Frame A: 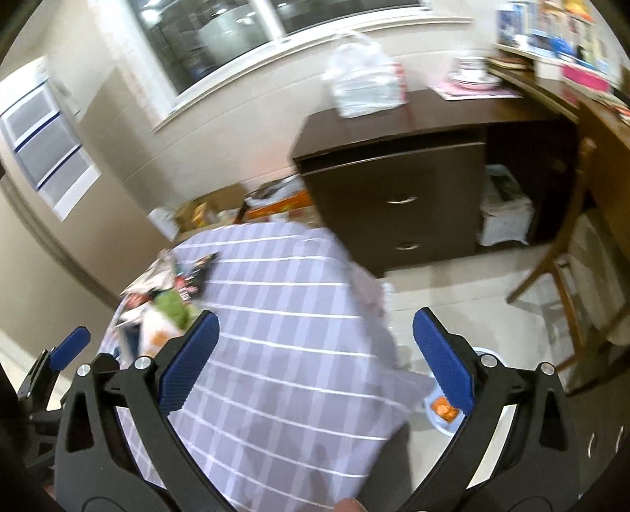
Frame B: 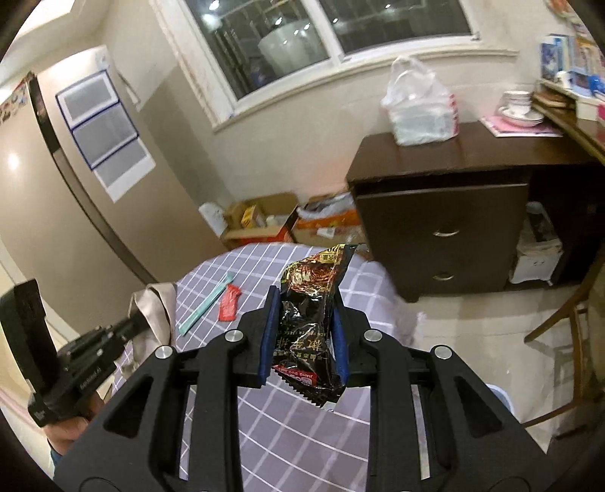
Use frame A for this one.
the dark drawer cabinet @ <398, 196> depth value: 71.6 cm.
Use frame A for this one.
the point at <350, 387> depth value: 18.3 cm.
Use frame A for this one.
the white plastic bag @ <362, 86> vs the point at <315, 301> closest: The point at <315, 301>.
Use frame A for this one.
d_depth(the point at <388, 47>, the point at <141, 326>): 45.5 cm.
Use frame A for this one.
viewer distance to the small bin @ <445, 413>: 55.5 cm.
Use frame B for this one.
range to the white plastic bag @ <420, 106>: 60.0 cm.
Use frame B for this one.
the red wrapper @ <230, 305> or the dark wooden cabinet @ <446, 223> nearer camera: The red wrapper.
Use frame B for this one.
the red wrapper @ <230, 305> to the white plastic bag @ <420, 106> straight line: 76.0 cm.
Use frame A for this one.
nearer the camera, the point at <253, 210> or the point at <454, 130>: The point at <454, 130>.
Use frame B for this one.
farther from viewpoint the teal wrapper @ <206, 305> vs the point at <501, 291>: The point at <501, 291>.
